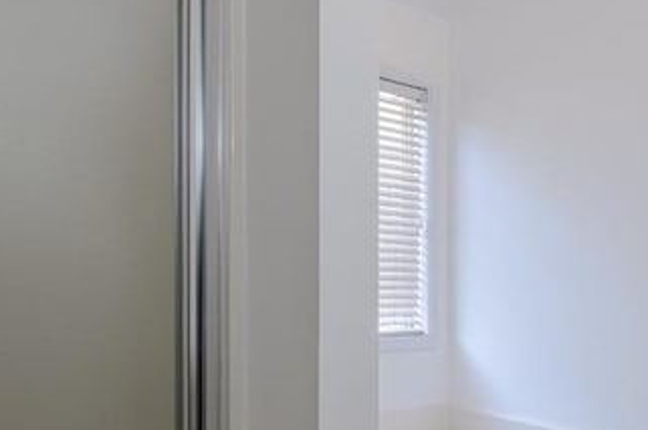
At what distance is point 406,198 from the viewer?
112 inches

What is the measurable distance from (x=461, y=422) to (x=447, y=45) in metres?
1.67

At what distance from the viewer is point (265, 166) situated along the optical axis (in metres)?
1.11

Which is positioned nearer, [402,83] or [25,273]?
[25,273]

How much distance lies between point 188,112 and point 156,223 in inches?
8.4

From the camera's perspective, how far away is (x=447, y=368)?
289 cm

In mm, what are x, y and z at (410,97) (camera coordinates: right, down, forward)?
(357, -490, 2855)

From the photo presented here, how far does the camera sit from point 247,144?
3.78 feet

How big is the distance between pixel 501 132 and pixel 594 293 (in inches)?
29.9

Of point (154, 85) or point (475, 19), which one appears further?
point (475, 19)

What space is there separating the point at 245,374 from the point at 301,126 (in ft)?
1.47

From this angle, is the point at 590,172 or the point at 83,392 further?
the point at 590,172

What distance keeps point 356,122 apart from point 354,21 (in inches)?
6.3

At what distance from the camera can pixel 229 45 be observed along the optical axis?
1.17 metres

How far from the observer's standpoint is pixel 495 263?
2.76 meters

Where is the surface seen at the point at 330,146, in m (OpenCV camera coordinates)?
(0.01, -0.10, 1.00)

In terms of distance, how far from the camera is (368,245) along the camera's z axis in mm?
1065

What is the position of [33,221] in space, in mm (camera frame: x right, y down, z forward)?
(-454, 8, 945)

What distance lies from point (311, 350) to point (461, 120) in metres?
2.12

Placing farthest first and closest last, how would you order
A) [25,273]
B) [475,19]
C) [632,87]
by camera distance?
[475,19] → [632,87] → [25,273]

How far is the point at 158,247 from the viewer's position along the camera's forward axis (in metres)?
1.09

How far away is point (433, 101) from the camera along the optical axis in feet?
9.59

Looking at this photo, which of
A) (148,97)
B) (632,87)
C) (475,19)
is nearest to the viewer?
(148,97)
